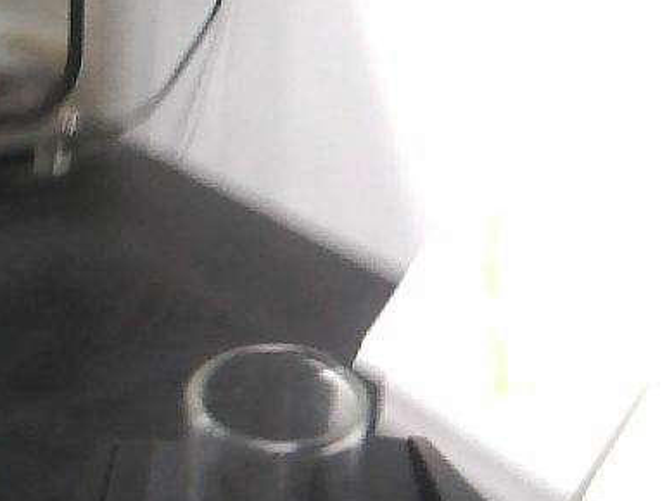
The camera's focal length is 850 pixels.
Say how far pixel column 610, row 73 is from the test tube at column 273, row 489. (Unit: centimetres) 63.4 cm.
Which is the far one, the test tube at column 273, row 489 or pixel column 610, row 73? Pixel column 610, row 73.
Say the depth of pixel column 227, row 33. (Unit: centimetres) 94.4 cm.
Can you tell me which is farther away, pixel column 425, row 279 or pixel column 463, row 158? Pixel column 463, row 158.
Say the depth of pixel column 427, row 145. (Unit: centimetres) 78.7 cm.
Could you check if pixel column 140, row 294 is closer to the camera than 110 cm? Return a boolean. True
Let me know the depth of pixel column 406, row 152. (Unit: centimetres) 80.5 cm.
